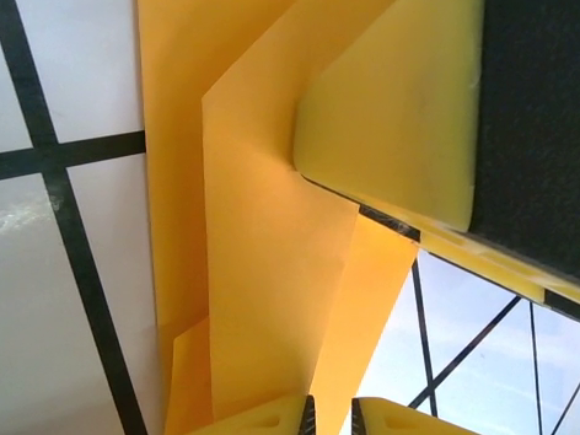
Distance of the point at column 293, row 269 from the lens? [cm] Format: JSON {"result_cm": 9.5}
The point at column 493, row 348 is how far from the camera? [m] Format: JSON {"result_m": 0.204}
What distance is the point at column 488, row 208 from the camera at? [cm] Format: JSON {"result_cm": 5.2}
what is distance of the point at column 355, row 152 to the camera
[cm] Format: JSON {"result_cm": 6.7}
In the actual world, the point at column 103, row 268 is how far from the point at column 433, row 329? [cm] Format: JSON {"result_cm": 11.9}
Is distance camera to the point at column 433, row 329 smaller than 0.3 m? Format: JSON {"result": true}
